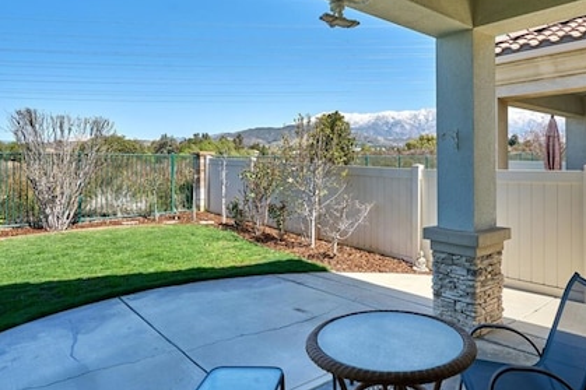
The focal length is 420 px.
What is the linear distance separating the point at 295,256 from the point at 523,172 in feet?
13.7

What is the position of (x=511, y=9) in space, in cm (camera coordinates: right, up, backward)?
(211, 180, -380)

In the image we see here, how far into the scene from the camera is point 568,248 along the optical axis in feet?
17.0

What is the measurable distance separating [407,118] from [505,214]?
52.1m

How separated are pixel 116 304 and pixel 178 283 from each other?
3.25 feet

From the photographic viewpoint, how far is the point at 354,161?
9913 mm

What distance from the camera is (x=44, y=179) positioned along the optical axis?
1048cm

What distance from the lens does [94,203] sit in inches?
456

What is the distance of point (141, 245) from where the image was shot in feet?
29.1

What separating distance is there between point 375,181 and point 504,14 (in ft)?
13.6

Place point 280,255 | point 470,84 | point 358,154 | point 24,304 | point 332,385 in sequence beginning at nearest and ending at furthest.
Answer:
point 332,385 < point 470,84 < point 24,304 < point 280,255 < point 358,154

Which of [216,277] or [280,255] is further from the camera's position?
[280,255]

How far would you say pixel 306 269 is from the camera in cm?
714

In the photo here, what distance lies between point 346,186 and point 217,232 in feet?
11.6

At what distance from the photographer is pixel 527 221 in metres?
5.56

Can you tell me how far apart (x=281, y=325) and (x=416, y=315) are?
1.99 metres

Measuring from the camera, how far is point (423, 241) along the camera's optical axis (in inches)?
277

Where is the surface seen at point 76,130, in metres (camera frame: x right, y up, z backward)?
(-5.44, 1.66, -11.00)

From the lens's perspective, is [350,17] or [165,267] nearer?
[350,17]

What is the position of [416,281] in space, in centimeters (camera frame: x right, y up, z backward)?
(186, -129, -633)

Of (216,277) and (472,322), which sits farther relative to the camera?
(216,277)

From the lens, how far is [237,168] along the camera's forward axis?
11.6m

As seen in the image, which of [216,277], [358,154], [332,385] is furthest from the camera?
[358,154]
